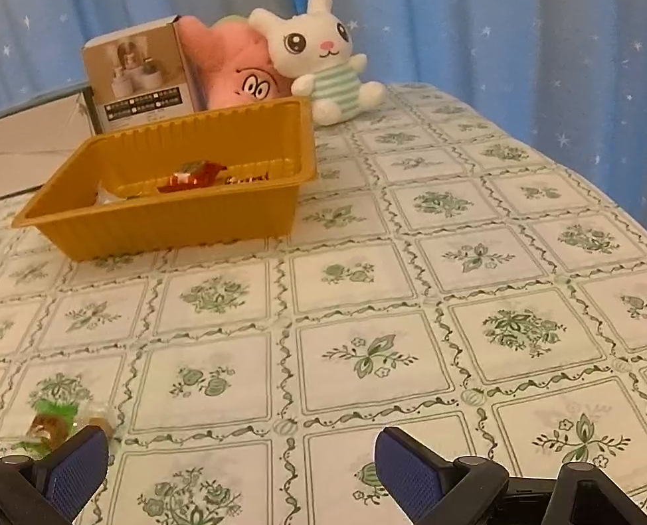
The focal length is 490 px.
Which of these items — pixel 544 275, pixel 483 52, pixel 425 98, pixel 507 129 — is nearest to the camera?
pixel 544 275

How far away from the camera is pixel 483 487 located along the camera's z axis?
0.08 meters

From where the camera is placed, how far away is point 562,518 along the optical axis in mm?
67

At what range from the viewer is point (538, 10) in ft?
2.54

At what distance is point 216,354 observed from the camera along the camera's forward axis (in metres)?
0.31

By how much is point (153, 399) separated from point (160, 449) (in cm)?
4.1

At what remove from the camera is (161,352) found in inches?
12.52

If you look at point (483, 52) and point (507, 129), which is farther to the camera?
point (507, 129)

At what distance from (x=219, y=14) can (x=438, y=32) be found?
401 mm

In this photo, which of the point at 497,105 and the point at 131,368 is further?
the point at 497,105

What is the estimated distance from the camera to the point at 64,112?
603mm

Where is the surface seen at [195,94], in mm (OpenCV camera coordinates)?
(-172, -241, 658)

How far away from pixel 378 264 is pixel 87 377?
0.741 feet

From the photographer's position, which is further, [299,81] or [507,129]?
[507,129]

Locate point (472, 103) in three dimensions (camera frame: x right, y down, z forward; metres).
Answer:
(0.295, -0.308, 0.902)

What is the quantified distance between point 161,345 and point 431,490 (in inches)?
10.44

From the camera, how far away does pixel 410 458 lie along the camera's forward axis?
0.352 ft

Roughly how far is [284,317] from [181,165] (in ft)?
1.00

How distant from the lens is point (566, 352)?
0.28 m

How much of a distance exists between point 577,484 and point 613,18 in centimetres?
94.7

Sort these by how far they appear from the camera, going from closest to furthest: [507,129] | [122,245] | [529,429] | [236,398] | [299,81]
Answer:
[529,429] < [236,398] < [122,245] < [299,81] < [507,129]

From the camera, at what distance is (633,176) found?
0.92 metres

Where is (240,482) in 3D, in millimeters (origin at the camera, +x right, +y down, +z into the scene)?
(-39, 109, 227)
